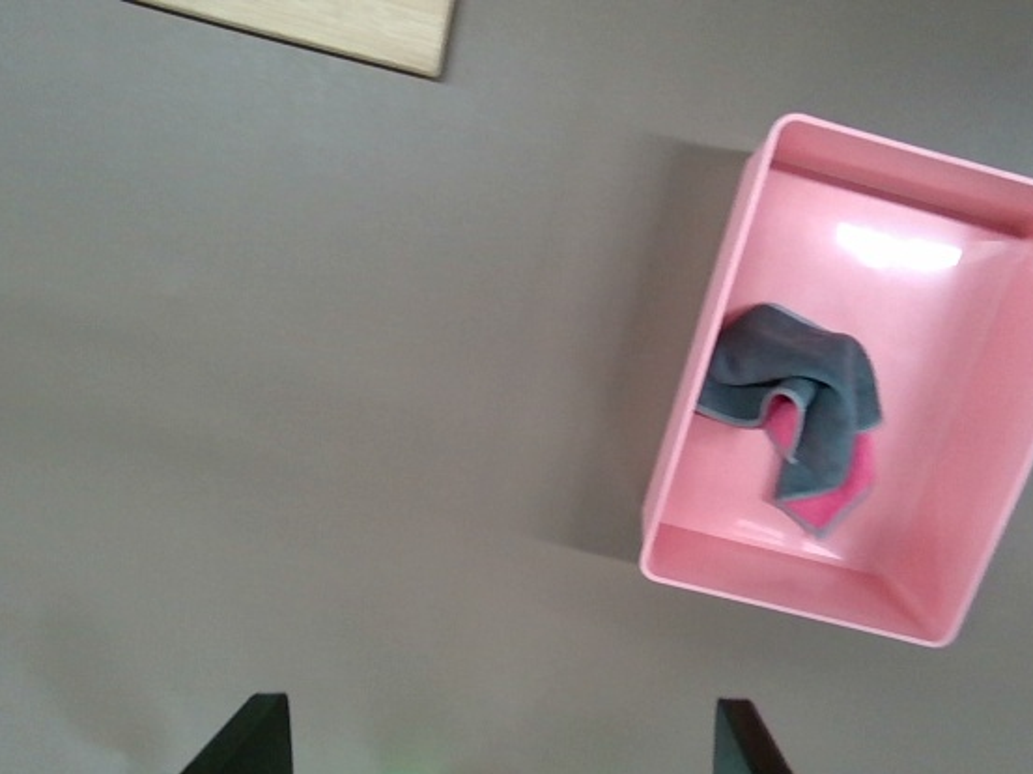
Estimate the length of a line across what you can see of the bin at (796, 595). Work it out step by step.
Actual size ~ 32.2 cm
Edge pixels: (816, 617), (952, 159)
Size in the image = sqrt((952 - 816)**2 + (617 - 159)**2) = 478 px
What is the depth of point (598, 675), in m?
0.655
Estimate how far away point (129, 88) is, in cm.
52.8
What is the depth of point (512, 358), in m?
0.578
